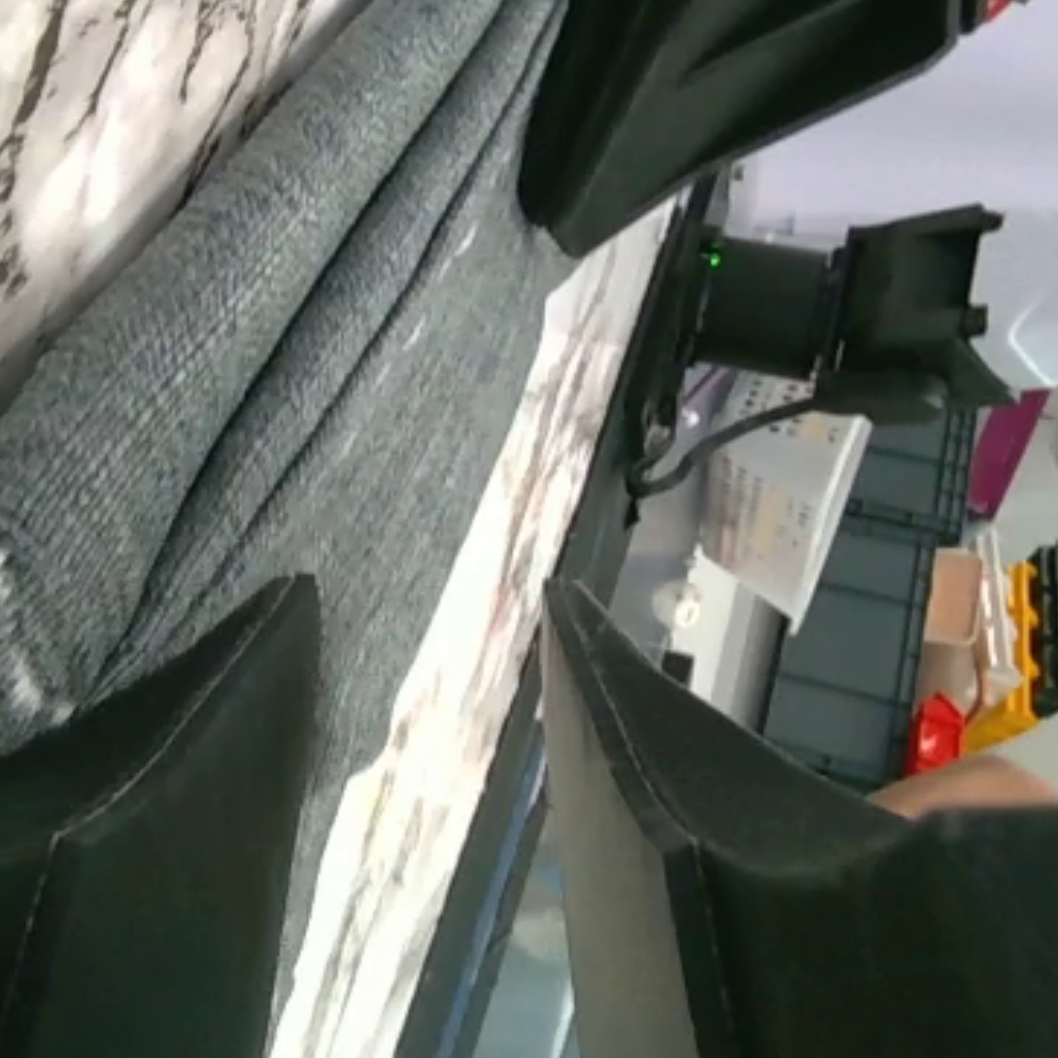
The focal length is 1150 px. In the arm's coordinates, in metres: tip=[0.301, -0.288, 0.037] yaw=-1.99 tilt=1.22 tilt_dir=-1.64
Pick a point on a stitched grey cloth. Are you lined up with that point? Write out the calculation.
Stitched grey cloth: pixel (290, 392)
Going straight down, the gripper lands at: (324, 578)
Error right in the picture ≈ -0.005 m
Error up in the picture ≈ 0.031 m
Picture right, in the arm's axes = (cos(yaw), sin(yaw)) = (cos(-1.99), sin(-1.99)) = (-0.407, -0.913)
Picture up, in the arm's axes = (-sin(yaw), cos(yaw)) = (0.913, -0.407)
Move = error right · picture right + error up · picture up = -0.005 · (-0.407, -0.913) + 0.031 · (0.913, -0.407) = (0.030, -0.008) m
Target = tip + move = (0.301, -0.288) + (0.030, -0.008) = (0.331, -0.296) m
Length of the move = √(0.030² + (-0.008)²) = 0.031 m
Lined up (within 0.02 m)? 0.031 ≥ 0.02, so no
